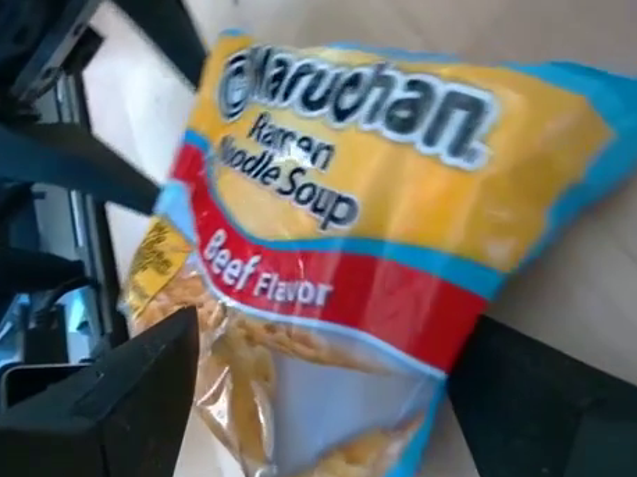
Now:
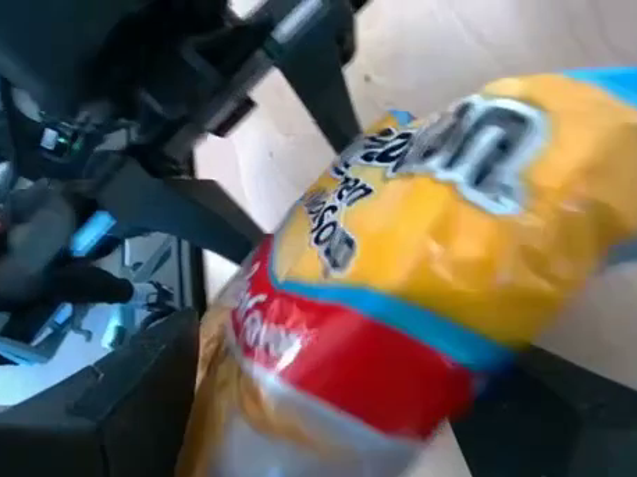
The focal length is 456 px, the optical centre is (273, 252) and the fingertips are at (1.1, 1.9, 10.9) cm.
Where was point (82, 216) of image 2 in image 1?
out of view
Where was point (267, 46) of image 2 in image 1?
out of view
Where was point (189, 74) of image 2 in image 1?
[0, 8]
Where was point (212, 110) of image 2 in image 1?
[52, 45]
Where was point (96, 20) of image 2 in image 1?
out of view
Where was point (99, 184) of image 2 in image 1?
out of view
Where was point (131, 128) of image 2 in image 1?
out of view
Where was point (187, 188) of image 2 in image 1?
[43, 133]
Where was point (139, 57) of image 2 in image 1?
out of view
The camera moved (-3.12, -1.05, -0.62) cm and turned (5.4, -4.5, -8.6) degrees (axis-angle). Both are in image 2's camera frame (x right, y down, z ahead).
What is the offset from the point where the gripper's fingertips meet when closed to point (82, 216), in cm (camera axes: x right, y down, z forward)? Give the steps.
Same point in image 1: out of view, so can't triangulate
Depth by eye ~ 16.0 cm
Right of the camera = (x - centre x) * depth / focal length = (82 - 273) * 16.0 / 456 = -6.7 cm
Down from the camera = (y - centre y) * depth / focal length = (216 - 252) * 16.0 / 456 = -1.3 cm
From the fingertips = (right, down, depth) - fingertips = (-6.7, -1.3, 16.0) - (1.1, 1.9, 10.9) = (-7.8, -3.2, 5.1) cm
Between the fingers? no
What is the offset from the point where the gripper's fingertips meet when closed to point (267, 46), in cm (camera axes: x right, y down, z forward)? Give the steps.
Same point in image 1: out of view, so can't triangulate
Depth by eye ~ 14.4 cm
Right of the camera = (x - centre x) * depth / focal length = (267 - 273) * 14.4 / 456 = -0.2 cm
Down from the camera = (y - centre y) * depth / focal length = (46 - 252) * 14.4 / 456 = -6.5 cm
From the fingertips = (right, down, depth) - fingertips = (-0.2, -6.5, 14.4) - (1.1, 1.9, 10.9) = (-1.3, -8.4, 3.5) cm
Between the fingers? no
